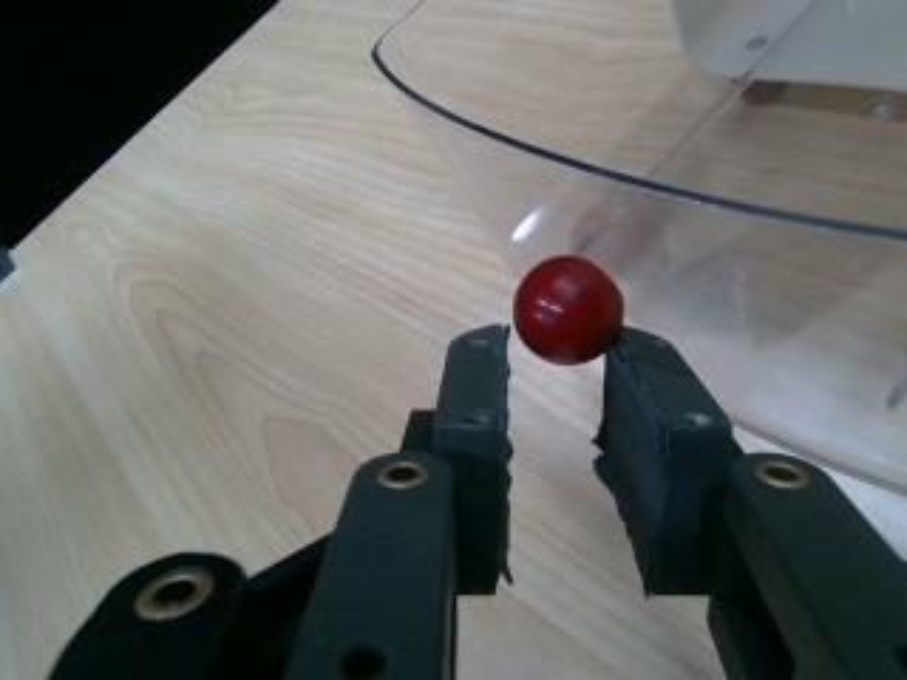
the red ball physical width (mm)	17
the red ball depth value (mm)	93
